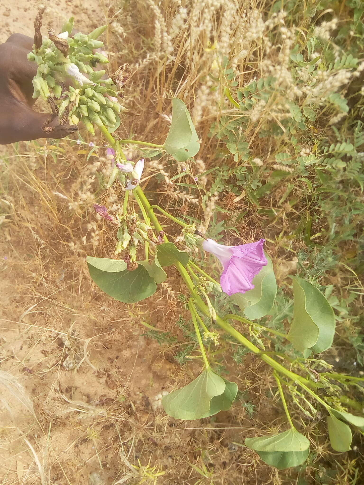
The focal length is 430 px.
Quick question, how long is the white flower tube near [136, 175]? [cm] 3.1
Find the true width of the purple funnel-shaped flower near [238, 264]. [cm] 5.7
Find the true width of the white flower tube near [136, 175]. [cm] 1.0
